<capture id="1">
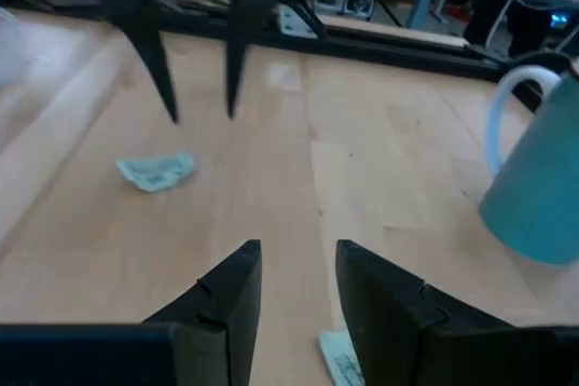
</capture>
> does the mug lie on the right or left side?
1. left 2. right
2
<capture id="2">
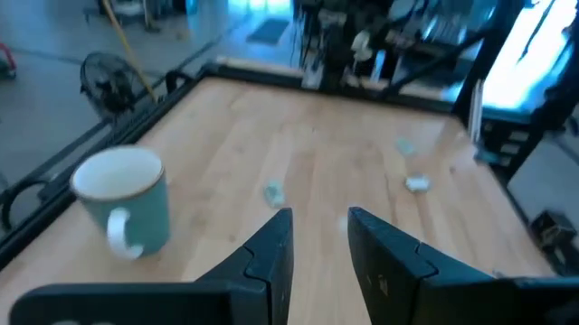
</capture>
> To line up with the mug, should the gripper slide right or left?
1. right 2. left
2
